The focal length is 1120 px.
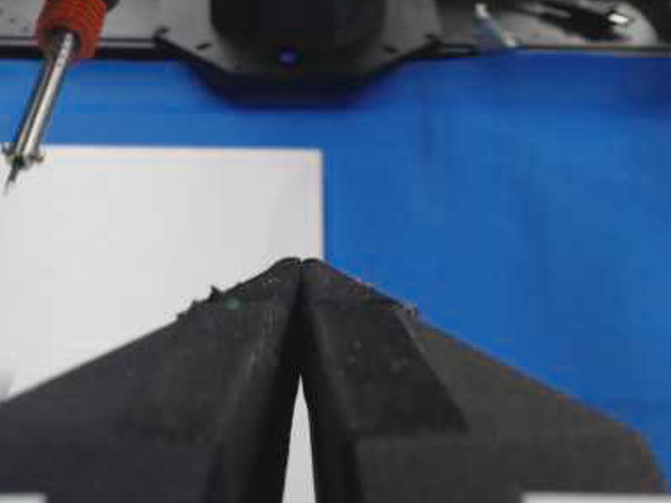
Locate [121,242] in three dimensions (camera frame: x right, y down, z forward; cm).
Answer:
(-10.6, -0.4, 54.7)

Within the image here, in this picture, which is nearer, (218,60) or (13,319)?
(13,319)

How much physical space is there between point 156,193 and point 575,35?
13.67 inches

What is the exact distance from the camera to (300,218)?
1.877ft

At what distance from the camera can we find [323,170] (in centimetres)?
61.8

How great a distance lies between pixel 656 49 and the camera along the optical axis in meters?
0.732

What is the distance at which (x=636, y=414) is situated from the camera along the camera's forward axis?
0.463 m

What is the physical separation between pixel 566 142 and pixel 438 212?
117mm

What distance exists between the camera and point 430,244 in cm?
56.1

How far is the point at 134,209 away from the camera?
57.3cm

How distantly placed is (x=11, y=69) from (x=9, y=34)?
1.95 inches

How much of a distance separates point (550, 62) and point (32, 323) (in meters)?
0.402

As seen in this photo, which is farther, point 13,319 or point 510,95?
point 510,95

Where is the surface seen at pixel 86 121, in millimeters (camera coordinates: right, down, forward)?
(-147, -77, 654)

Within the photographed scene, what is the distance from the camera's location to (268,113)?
673 mm

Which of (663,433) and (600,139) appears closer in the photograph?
(663,433)

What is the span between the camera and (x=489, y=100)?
0.700 metres

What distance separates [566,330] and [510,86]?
253 millimetres

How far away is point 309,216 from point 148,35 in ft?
0.822

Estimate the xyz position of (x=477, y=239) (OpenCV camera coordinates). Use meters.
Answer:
(0.071, -0.006, 0.566)

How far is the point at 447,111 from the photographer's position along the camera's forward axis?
68.5 centimetres
